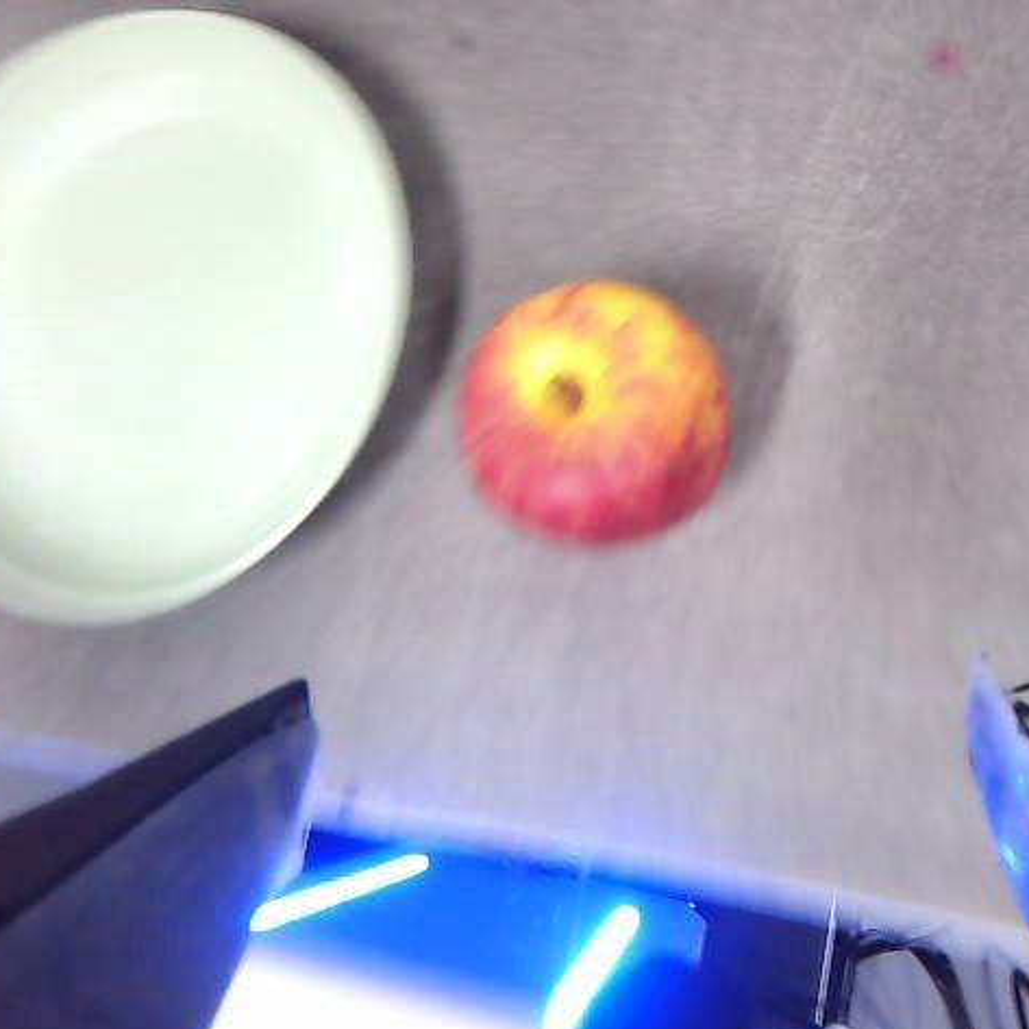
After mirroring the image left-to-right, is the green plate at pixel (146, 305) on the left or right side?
right
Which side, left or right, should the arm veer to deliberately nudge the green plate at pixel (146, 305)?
left
